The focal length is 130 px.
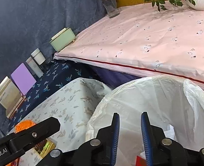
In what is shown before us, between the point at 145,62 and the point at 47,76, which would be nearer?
the point at 145,62

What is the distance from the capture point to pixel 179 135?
0.31 m

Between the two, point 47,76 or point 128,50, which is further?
point 47,76

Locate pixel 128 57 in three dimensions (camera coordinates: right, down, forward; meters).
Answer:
(0.068, -0.067, 0.334)

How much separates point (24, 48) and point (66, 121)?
0.90m

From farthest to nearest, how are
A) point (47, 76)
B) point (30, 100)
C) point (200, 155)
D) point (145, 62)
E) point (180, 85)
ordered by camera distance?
point (47, 76) > point (30, 100) > point (145, 62) > point (180, 85) > point (200, 155)

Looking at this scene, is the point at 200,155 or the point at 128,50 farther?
the point at 128,50

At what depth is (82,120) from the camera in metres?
0.32

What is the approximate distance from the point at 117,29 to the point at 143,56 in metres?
0.39

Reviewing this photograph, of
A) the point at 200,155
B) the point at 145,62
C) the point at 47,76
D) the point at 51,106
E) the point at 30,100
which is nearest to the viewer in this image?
the point at 200,155

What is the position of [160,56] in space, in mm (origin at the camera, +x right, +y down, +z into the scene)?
(129, -62, 273)

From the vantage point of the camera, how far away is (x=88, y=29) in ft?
3.31

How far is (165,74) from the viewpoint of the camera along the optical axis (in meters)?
0.25

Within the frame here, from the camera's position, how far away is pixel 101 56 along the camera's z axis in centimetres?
43.3

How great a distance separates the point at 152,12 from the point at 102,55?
1.329 ft

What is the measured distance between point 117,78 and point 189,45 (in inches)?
20.93

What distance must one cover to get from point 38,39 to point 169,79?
1.05 metres

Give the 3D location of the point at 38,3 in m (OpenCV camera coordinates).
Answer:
(-0.551, -0.626, 0.842)

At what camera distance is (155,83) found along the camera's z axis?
274mm

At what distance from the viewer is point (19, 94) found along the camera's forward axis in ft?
2.96

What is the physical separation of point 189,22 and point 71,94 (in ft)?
1.54

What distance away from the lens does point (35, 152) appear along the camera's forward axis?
0.32 metres

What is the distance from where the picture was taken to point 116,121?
0.11 m
